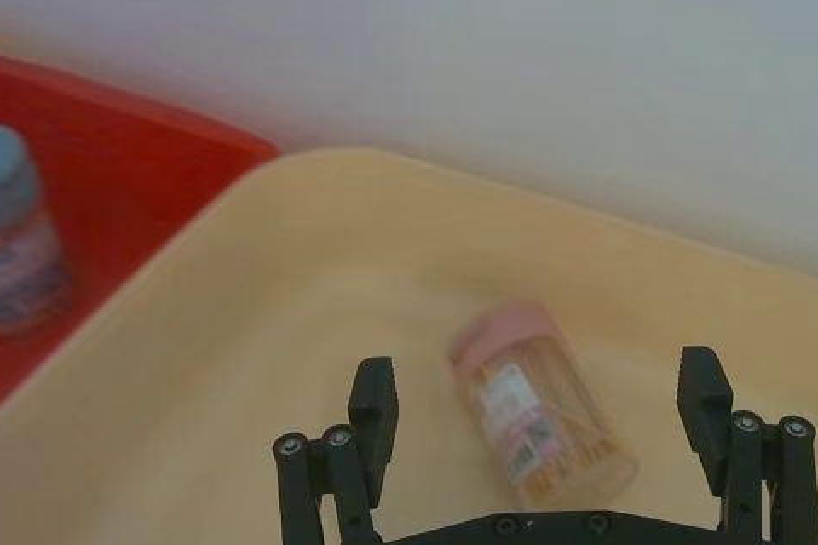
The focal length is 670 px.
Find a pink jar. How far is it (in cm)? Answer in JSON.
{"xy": [539, 428], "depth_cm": 25.0}
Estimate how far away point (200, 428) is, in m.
0.262
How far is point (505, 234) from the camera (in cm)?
29.5
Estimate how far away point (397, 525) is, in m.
0.253
